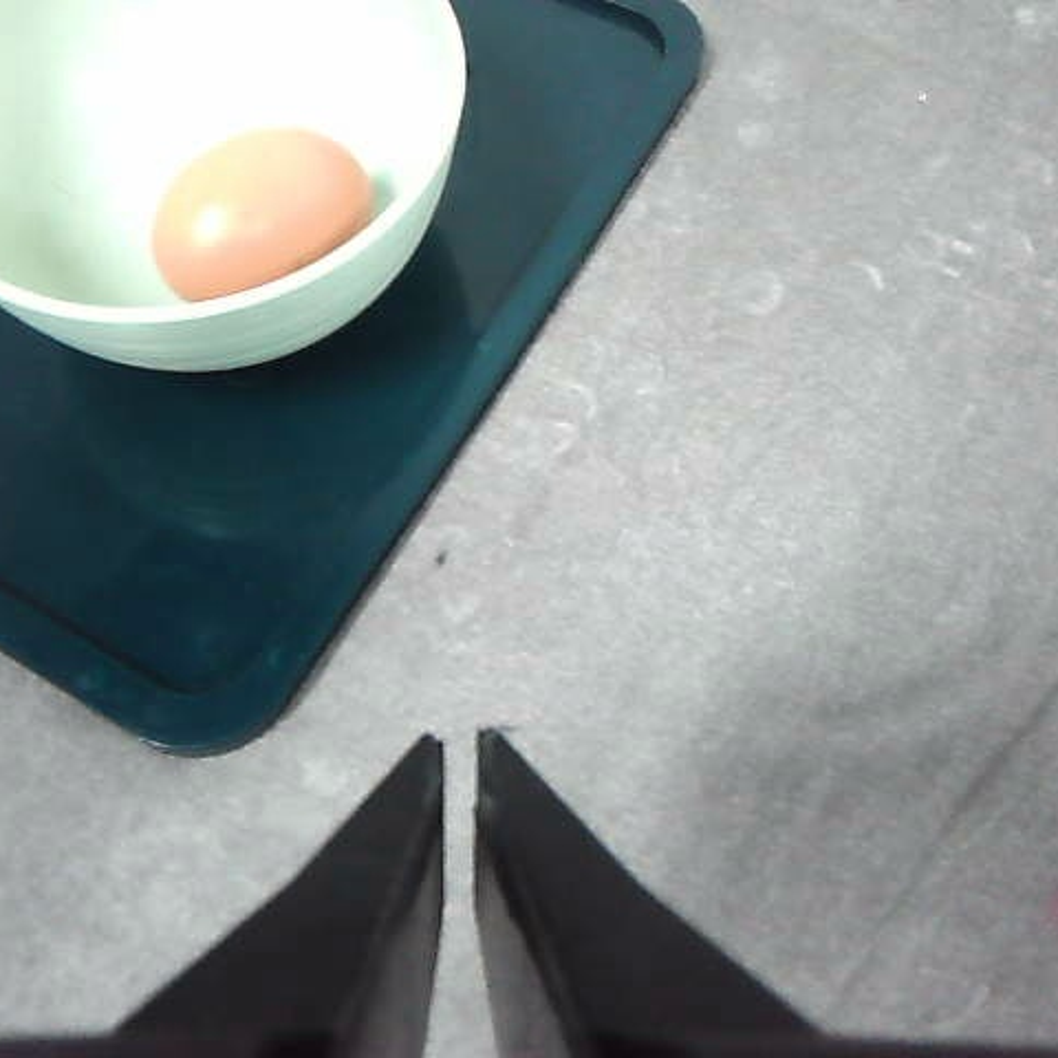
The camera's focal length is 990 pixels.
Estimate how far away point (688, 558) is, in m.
0.247
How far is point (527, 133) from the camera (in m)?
0.298
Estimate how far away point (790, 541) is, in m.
0.248
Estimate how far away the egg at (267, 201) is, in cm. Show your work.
Real span ≈ 5.7 cm
Edge pixels: (153, 253), (359, 161)
Span in pixels = sqrt((359 - 153)^2 + (253 - 161)^2) = 226 px
Distance = focal length * real span / span in pixels = 990 * 5.7 / 226 = 25.0 cm
